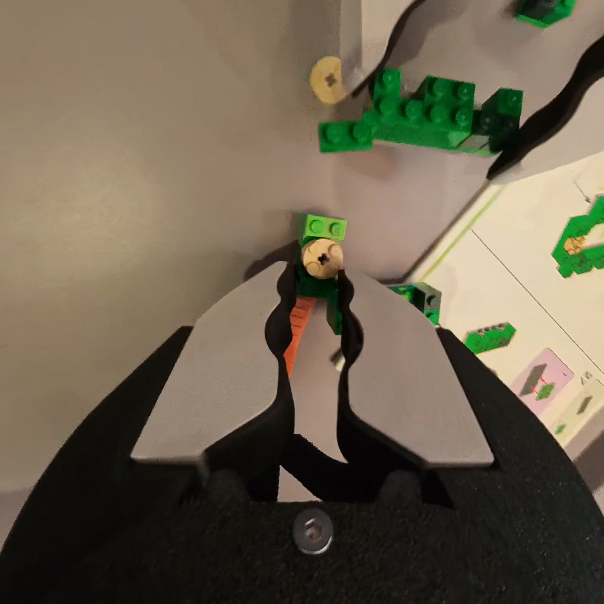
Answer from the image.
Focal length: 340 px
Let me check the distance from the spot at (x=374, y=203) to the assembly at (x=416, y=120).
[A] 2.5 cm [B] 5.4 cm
[B] 5.4 cm
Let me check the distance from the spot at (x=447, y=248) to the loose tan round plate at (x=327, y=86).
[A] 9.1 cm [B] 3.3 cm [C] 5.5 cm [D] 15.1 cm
[A] 9.1 cm
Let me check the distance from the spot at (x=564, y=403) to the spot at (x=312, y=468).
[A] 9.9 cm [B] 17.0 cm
[B] 17.0 cm
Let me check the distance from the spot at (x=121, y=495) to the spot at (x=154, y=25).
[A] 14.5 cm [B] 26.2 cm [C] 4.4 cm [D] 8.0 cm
[A] 14.5 cm
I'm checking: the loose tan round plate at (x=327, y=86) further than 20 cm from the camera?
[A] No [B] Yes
[A] No
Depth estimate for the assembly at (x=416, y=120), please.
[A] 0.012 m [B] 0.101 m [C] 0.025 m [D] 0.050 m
[B] 0.101 m
